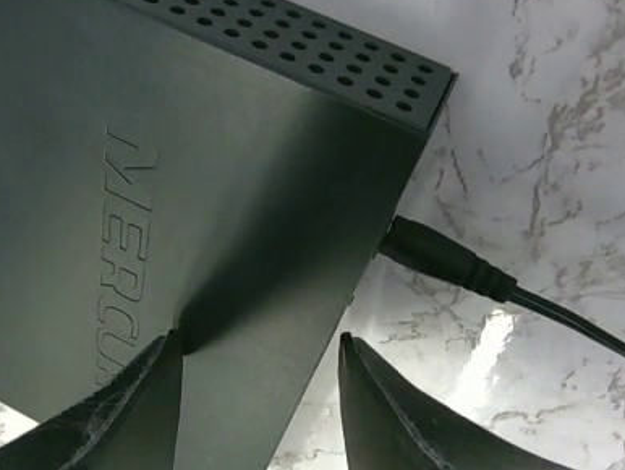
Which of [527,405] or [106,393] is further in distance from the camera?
[527,405]

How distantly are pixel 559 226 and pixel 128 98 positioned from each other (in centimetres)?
8.4

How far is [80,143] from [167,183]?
1.9 cm

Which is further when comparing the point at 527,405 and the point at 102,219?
the point at 527,405

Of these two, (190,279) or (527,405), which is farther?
(527,405)

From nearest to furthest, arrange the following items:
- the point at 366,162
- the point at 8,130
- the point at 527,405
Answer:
the point at 366,162 → the point at 8,130 → the point at 527,405

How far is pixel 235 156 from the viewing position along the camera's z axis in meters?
0.110

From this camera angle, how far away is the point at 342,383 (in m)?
0.145

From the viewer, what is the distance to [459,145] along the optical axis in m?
0.123

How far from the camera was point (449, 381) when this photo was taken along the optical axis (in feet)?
0.530

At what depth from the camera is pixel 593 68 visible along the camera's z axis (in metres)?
0.107

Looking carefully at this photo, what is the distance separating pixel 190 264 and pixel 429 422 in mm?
61

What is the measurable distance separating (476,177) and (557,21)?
0.032 metres

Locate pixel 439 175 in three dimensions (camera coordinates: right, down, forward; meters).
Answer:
(0.025, -0.012, 0.128)

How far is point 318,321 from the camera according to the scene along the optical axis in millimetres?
127

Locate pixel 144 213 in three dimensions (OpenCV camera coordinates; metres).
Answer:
(-0.034, -0.004, 0.126)

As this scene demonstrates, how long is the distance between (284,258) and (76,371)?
91 millimetres

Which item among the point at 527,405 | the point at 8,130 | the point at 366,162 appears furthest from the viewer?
the point at 527,405

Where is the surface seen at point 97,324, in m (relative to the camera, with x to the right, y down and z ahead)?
(-0.055, 0.023, 0.157)

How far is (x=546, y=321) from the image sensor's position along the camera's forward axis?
140mm

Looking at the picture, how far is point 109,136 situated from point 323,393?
0.100 meters

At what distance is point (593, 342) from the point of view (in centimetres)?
13.9

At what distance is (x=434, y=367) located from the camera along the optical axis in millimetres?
160
